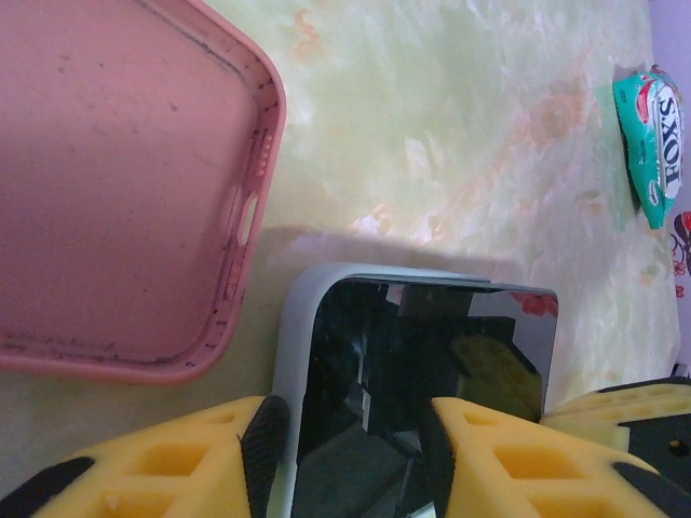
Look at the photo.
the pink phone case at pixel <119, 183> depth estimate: 8.0 centimetres
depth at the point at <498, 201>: 19.4 centimetres
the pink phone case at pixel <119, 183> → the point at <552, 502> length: 8.7 centimetres
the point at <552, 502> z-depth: 5.5 centimetres
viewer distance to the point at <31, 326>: 6.9 centimetres
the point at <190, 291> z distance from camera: 8.9 centimetres
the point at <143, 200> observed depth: 8.3 centimetres
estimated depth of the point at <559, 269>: 24.8 centimetres
